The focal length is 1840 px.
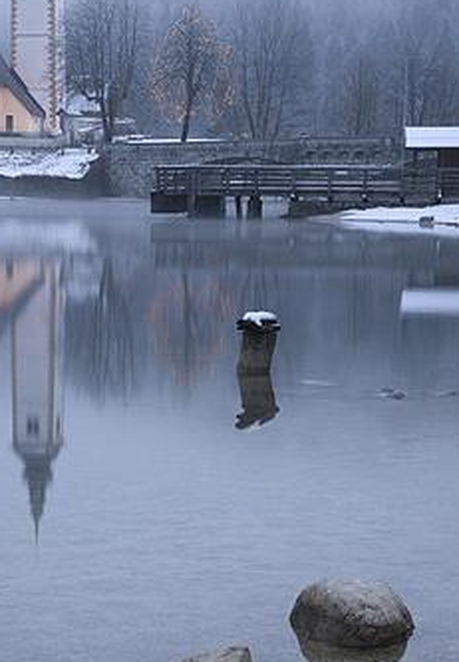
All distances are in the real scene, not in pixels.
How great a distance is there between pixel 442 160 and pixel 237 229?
9795 millimetres

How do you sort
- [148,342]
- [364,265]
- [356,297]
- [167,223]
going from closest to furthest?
[148,342] → [356,297] → [364,265] → [167,223]

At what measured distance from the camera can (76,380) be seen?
17550 millimetres

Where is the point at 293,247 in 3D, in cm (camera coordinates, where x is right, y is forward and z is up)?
(136, 3949, 179)

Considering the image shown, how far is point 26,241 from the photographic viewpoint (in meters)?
43.9

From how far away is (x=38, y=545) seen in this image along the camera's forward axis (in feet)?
31.7

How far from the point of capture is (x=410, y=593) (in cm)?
854

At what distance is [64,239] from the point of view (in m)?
44.6

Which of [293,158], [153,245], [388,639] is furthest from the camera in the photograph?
[293,158]

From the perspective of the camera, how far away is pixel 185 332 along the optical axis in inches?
868

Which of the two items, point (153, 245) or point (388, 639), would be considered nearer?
point (388, 639)

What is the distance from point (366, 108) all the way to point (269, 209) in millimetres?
14396

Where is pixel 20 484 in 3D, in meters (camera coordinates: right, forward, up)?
(-1.33, 11.67, -0.98)

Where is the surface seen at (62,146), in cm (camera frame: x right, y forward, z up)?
(-722, 7952, 799)

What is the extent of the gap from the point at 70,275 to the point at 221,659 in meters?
25.7

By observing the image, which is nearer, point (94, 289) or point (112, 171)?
point (94, 289)

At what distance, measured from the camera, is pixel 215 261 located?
3470 cm

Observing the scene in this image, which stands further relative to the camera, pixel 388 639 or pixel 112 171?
pixel 112 171

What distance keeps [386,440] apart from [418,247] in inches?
1009

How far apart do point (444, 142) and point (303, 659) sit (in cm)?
4882

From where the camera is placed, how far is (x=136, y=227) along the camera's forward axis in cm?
5064

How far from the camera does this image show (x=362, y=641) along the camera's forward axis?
7.42m

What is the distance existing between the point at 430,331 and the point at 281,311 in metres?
3.23
